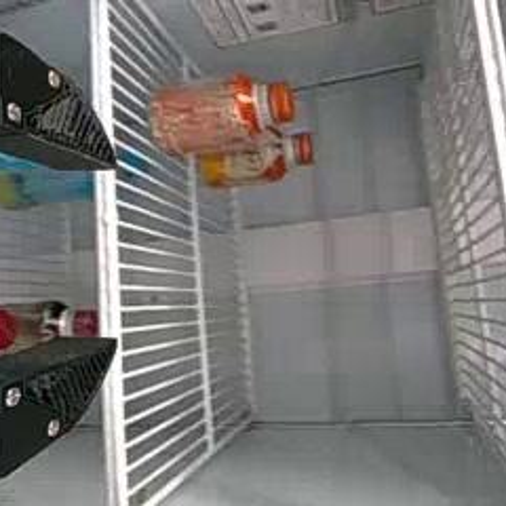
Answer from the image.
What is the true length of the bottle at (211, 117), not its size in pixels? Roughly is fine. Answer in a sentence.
Judging from the image, the bottle at (211, 117) is about 13cm long.

